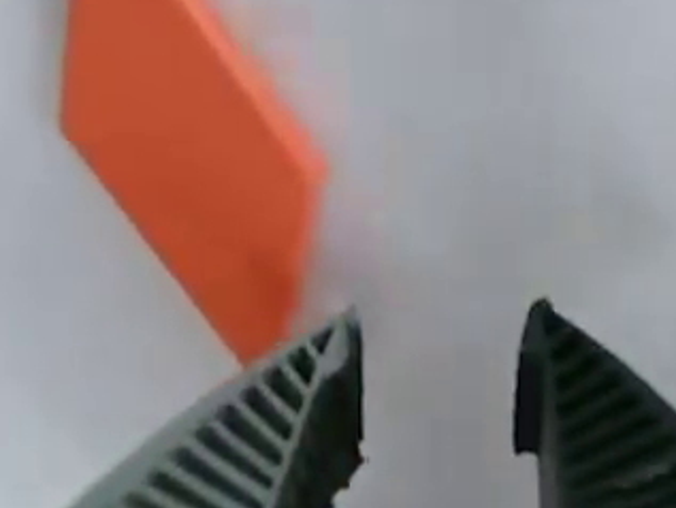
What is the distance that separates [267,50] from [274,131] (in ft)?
0.038

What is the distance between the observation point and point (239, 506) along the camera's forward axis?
0.095m

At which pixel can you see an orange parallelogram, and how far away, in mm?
(173,101), 134 mm

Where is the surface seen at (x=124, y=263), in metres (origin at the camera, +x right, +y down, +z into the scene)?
(-0.032, 0.001, 0.148)

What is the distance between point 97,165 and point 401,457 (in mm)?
64

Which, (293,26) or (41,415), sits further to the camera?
(41,415)

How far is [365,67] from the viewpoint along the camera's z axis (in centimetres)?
13.3

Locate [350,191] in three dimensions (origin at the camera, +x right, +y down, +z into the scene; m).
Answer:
(0.002, -0.009, 0.140)

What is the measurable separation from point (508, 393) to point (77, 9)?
0.083 m

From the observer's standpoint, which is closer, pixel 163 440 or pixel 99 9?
pixel 163 440

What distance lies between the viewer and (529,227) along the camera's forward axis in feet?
0.456

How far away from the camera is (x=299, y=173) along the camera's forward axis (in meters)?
0.135

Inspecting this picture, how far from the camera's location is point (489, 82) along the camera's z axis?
5.18 inches

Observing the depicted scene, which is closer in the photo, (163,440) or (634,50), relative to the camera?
(163,440)

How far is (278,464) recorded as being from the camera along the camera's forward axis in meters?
0.103

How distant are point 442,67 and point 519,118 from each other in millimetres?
13

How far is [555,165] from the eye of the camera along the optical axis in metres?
0.135

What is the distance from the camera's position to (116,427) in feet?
0.524
